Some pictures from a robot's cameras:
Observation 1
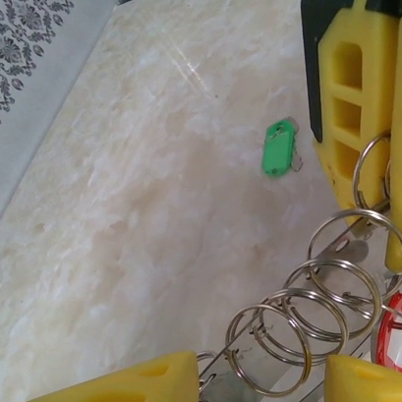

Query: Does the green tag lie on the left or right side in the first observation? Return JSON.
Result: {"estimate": "right"}
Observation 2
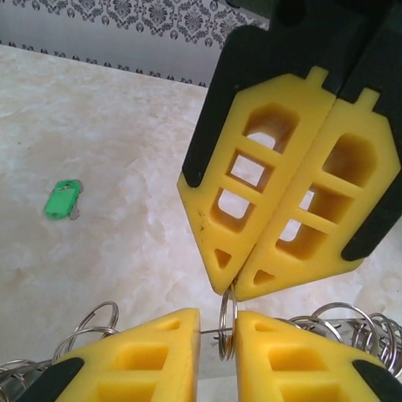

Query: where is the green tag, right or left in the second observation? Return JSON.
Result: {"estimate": "left"}
